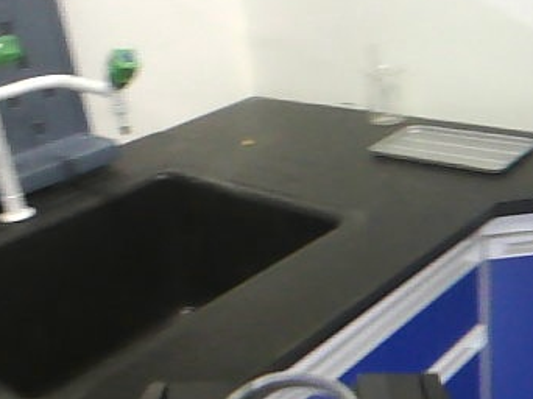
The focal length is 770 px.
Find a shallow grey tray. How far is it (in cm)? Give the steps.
Position in the image: (468, 150)
Opposite edges: (382, 139), (521, 156)
Apparent size = sqrt((521 - 382)^2 + (156 - 139)^2) = 140 px
Actual size ≈ 24.2 cm
Depth = focal length * actual size / apparent size = 770 * 24.2 / 140 = 133.1 cm
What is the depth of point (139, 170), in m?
1.326
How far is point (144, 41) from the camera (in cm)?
147.0
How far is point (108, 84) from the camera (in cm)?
106.4
